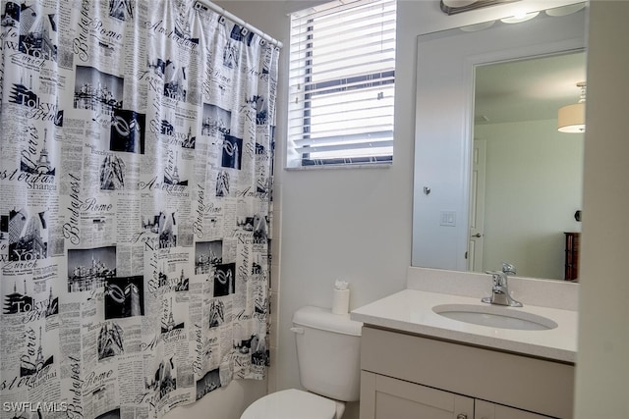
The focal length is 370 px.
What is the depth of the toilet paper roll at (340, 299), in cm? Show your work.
Edge pixels: (342, 289), (340, 314)
True size ~ 12.3 cm
Apparent size = sqrt((342 - 340)**2 + (314 - 289)**2) = 25 px
Distance = focal length * true size / apparent size = 370 * 12.3 / 25 = 182.0 cm
